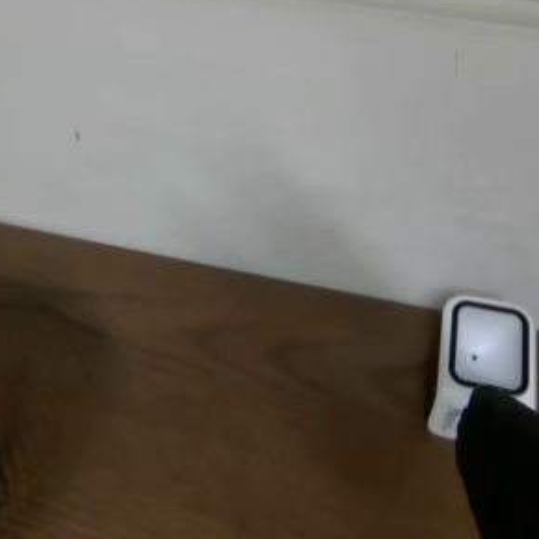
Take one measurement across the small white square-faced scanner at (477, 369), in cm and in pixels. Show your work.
Physical size ≈ 8.6 cm
Edge pixels: (439, 364), (535, 377)
Apparent size = √((535 − 439)² + (377 − 364)²) = 97 px
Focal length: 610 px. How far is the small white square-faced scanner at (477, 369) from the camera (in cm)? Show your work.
Distance from the camera = focal length × physical size / apparent size = 610 × 8.6 / 97 = 54.1 cm
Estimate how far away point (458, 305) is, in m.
0.601
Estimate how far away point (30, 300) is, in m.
0.712
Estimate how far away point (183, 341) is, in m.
0.673
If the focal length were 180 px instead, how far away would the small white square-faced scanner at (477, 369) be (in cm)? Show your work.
Distance from the camera = focal length × physical size / apparent size = 180 × 8.6 / 97 = 16.0 cm
